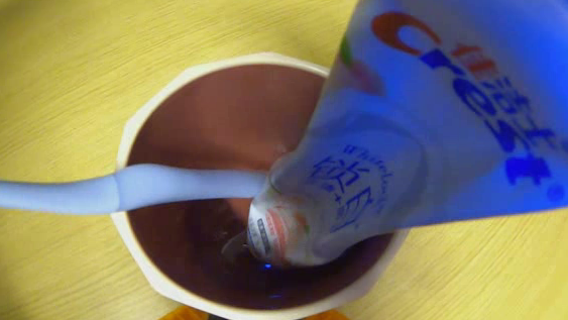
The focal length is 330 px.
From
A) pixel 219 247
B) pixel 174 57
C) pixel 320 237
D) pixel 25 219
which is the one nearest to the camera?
pixel 320 237

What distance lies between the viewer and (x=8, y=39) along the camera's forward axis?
246 millimetres

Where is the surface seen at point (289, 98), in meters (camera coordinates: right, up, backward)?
(0.002, 0.025, -0.115)

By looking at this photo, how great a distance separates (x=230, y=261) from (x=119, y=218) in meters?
0.073

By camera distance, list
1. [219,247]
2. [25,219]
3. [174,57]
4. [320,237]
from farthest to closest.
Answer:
[174,57], [25,219], [219,247], [320,237]

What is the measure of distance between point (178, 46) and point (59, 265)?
7.96 inches

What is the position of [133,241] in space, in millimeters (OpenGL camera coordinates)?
(-40, -26, -78)

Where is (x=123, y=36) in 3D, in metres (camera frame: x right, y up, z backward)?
(-0.138, 0.122, -0.239)

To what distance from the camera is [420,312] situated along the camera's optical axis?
6.25 inches

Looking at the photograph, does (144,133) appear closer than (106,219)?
Yes

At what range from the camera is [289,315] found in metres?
0.079

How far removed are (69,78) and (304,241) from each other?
0.244 metres

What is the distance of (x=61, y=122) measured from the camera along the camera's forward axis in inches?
7.87

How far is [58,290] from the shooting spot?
0.148 meters

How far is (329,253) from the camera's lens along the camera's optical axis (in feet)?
0.318

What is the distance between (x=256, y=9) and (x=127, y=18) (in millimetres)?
122

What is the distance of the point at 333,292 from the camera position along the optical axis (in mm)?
83

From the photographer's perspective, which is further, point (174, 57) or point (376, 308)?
point (174, 57)

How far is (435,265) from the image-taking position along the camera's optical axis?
171 millimetres

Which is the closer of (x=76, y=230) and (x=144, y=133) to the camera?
(x=144, y=133)

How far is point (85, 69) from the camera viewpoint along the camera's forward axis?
8.80 inches

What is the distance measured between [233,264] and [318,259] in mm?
53
